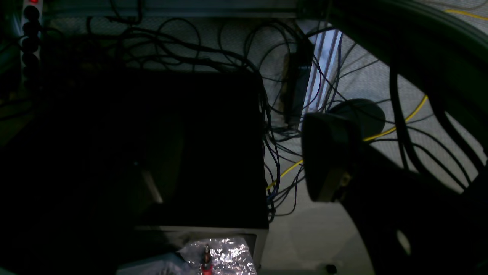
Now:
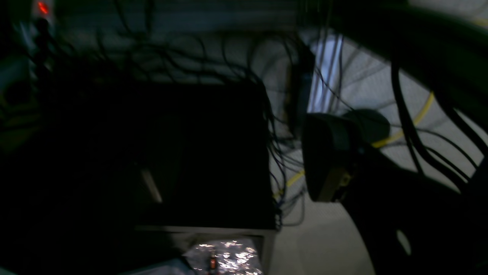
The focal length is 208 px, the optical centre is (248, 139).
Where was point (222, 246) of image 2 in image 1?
[215, 243]
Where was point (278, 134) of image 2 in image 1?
[273, 123]
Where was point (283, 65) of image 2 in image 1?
[280, 54]
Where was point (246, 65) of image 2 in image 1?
[242, 53]
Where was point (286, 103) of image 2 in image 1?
[282, 93]
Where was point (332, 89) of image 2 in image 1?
[329, 80]
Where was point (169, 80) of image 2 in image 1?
[162, 67]
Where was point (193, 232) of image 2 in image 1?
[188, 231]
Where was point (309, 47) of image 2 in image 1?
[308, 36]
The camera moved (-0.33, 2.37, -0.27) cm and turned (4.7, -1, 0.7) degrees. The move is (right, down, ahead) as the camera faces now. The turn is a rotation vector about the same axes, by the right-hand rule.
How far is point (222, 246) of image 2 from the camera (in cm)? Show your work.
Match in image 1: (215, 243)
Lens distortion: small
With the camera's turn undone = (215, 243) rotated by (-4.7, 1, -0.7) degrees = (219, 265)
Parallax in y = 265 − 246 = 19 px
Pixels from centre = 265 − 139 = 126 px
Depth = (focal length × move down − pixels from centre × move ahead) ÷ parallax = (208 × 2.37 − 126 × (-0.27)) ÷ 19 = (492.96 − (-34.02)) ÷ 19 = 526.98 ÷ 19 = 27.7 cm
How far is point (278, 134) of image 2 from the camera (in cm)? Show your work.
Match in image 1: (273, 123)
Lens distortion: small
With the camera's turn undone = (273, 123) rotated by (-4.7, 1, -0.7) degrees = (277, 140)
Parallax in y = 140 − 134 = 6 px, too small to triangulate
Depth by eye ≈ 71.1 cm
